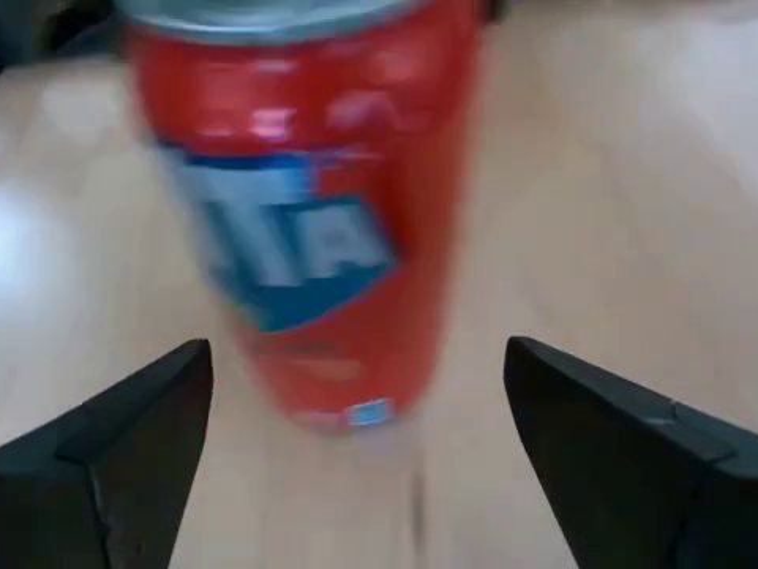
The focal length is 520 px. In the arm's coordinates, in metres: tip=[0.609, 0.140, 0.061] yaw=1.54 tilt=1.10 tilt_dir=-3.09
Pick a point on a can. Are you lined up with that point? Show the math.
Can: pixel (302, 206)
Going straight down, the gripper lands at: (372, 474)
Error right in the image ≈ -0.005 m
Error up in the image ≈ 0.009 m
Image right, in the arm's axes = (cos(yaw), sin(yaw)) = (cos(1.54), sin(1.54)) = (0.031, 1.000)
Image up, in the arm's axes = (-sin(yaw), cos(yaw)) = (-1.000, 0.031)
Move = error right × image right + error up × image up = -0.005 × (0.031, 1.000) + 0.009 × (-1.000, 0.031) = (-0.009, -0.005) m
Target = tip + move = (0.609, 0.140) + (-0.009, -0.005) = (0.600, 0.135) m
Distance to move = √((-0.009)² + (-0.005)²) = 0.010 m
Lined up (within 0.02 m)? 0.010 < 0.02, so yes
